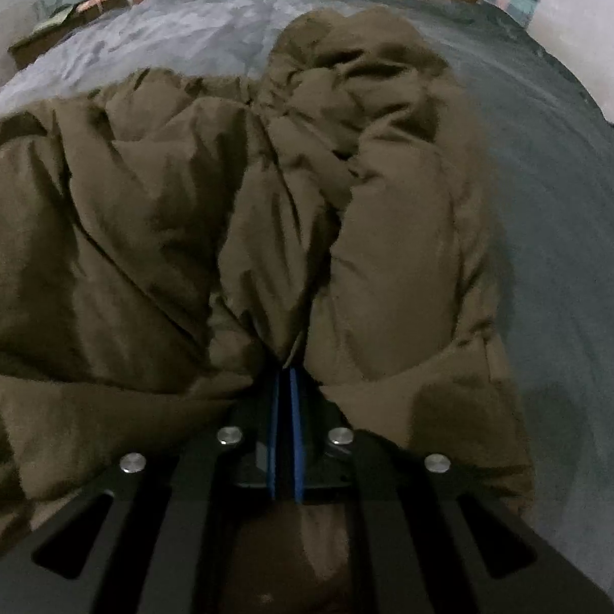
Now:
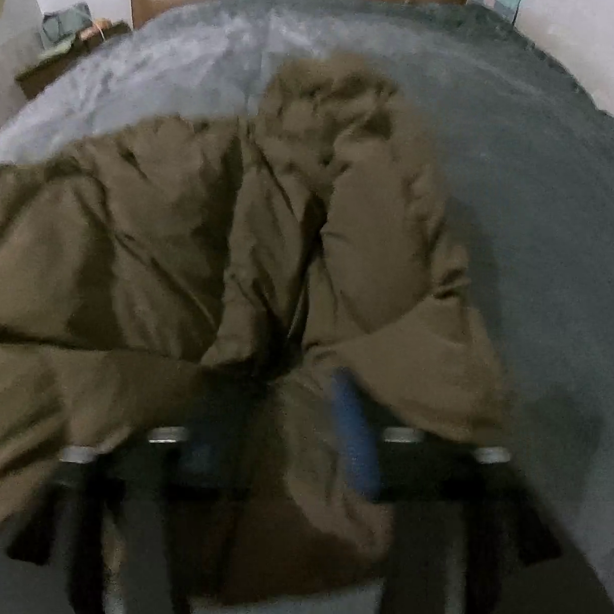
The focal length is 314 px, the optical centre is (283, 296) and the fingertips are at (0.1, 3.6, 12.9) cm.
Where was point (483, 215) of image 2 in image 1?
[505, 225]
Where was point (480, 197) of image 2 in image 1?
[502, 210]
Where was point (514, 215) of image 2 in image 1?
[535, 229]
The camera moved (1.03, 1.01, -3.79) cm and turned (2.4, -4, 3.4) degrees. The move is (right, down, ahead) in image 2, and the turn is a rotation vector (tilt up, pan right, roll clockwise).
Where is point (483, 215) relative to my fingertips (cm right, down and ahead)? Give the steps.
Same point in image 1: (505, 225)
Lens distortion: too large to triangulate
Estimated depth ≈ 22.5 cm
Right of the camera ≈ 17.3 cm
Down from the camera ≈ -7.0 cm
Offset = (right, down, depth) − fingertips = (17.3, -7.0, 22.5) − (0.1, 3.6, 12.9) = (17.2, -10.6, 9.6) cm
Between the fingers? no
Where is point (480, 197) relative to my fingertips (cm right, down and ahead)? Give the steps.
Same point in image 1: (502, 210)
Lens distortion: too large to triangulate
Estimated depth ≈ 23.5 cm
Right of the camera ≈ 17.9 cm
Down from the camera ≈ -9.0 cm
Offset = (right, down, depth) − fingertips = (17.9, -9.0, 23.5) − (0.1, 3.6, 12.9) = (17.8, -12.6, 10.6) cm
Between the fingers? no
